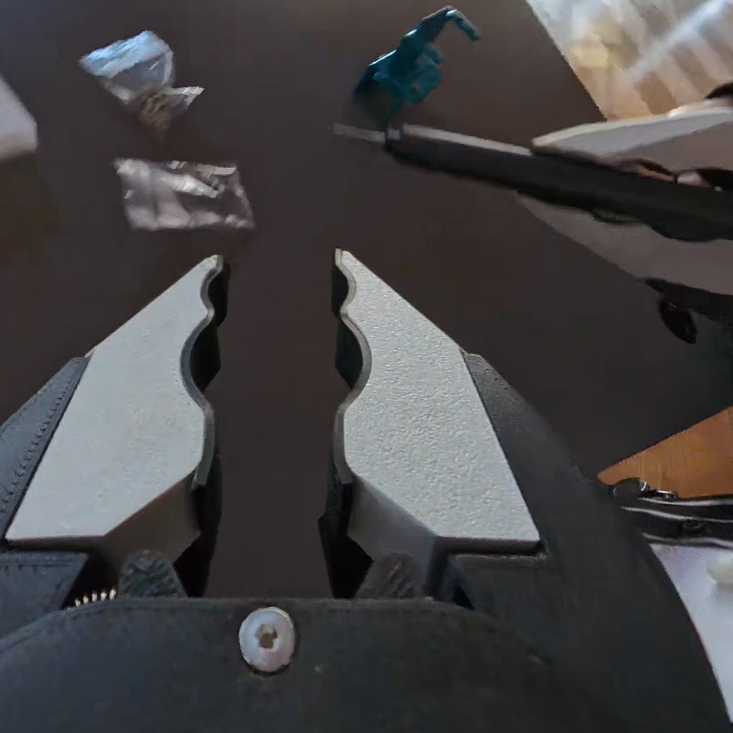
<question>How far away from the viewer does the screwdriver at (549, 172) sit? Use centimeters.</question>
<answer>20.3 cm</answer>
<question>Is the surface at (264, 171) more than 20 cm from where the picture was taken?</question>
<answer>Yes</answer>
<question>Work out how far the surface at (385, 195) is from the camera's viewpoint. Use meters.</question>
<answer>0.286 m</answer>
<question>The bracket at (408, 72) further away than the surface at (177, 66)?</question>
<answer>Yes</answer>
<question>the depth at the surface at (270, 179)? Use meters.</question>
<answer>0.246 m</answer>
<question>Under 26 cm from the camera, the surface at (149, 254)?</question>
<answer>Yes</answer>
